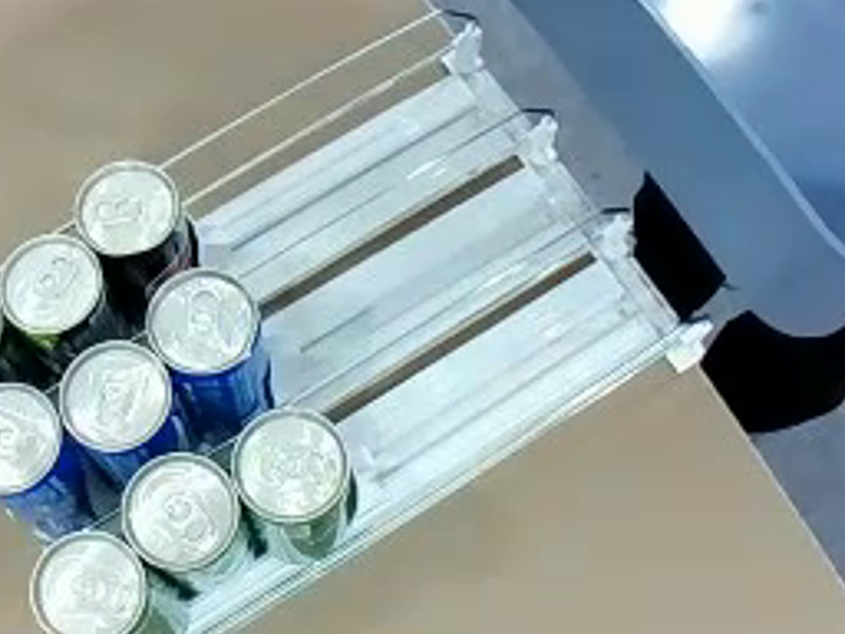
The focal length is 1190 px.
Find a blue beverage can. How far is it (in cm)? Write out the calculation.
Position in the image: (113, 394)
Endpoints: (86, 351), (151, 458)
Size in pixels = √((151 − 86)² + (458 − 351)²) = 125 px
True size ≈ 5.7 cm
Depth = focal length × true size ÷ size in pixels = 1190 × 5.7 ÷ 125 = 54.3 cm
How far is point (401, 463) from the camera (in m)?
0.66
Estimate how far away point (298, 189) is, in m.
0.70
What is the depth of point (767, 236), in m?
0.41
